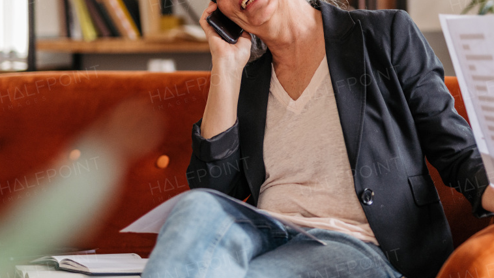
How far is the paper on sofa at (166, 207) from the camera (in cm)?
126.8
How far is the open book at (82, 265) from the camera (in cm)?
149.3
